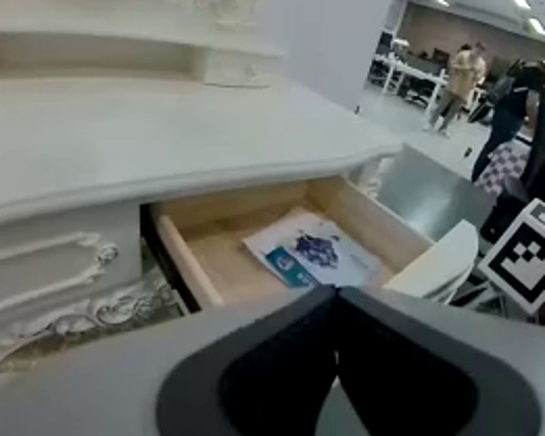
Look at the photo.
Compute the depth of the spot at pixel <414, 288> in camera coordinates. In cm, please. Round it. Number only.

31

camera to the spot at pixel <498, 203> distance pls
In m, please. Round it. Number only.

1.01

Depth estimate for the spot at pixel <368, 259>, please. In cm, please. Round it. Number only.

50

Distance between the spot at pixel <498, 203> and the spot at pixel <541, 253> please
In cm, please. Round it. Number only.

102

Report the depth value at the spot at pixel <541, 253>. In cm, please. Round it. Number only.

21

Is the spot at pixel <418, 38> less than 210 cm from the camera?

No

